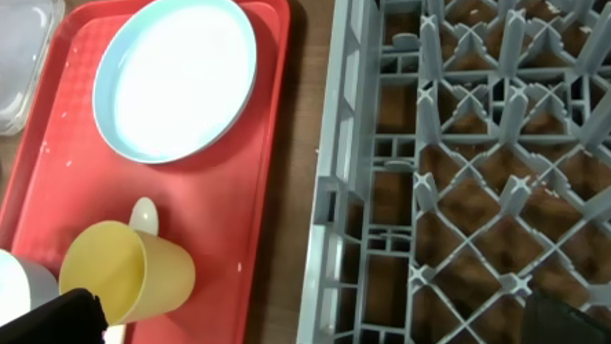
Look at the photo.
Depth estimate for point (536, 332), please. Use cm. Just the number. 9.1
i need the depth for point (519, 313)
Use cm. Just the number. 29.5
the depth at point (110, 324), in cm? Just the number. 32.8
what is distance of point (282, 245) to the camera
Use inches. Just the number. 14.5
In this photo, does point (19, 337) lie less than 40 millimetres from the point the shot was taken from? no
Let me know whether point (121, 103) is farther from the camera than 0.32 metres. yes
